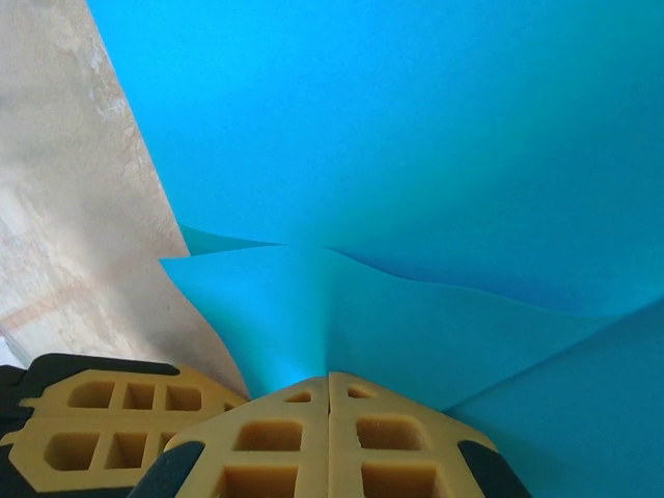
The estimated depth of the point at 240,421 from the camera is 7.0 centimeters.
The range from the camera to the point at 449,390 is 7.0 centimeters.
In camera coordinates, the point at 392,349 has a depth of 7.5 centimeters.
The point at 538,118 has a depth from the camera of 4.5 centimeters.
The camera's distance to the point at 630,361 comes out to 5.0 centimeters.
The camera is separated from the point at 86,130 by 11.8 centimeters.
